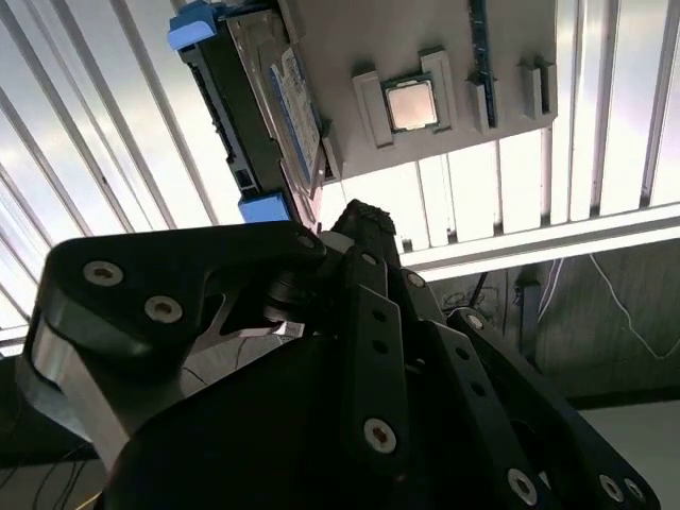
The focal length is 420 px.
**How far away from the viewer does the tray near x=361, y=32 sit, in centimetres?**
27.9 centimetres

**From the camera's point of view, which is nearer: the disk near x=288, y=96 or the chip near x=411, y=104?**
the disk

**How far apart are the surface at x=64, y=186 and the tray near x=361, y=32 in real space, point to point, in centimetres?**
27.6 centimetres

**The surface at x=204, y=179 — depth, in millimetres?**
349 millimetres

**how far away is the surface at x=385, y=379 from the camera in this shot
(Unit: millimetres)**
76 millimetres

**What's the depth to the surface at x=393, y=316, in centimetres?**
9.6 centimetres

